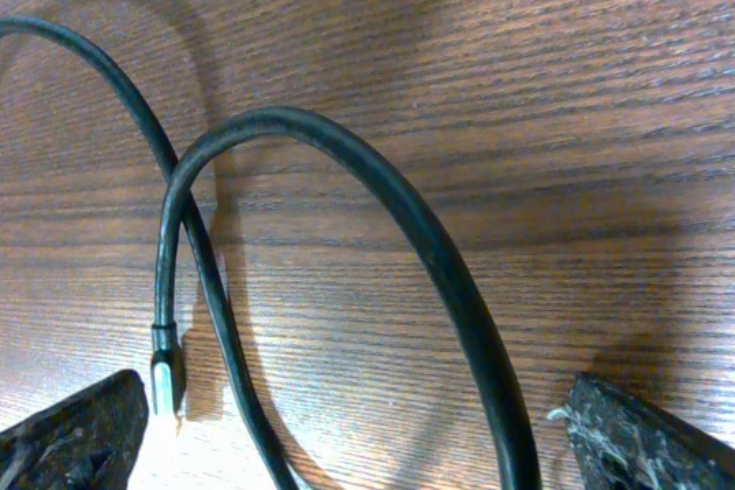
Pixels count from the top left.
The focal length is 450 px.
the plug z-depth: 5.8 in
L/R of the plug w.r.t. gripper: left
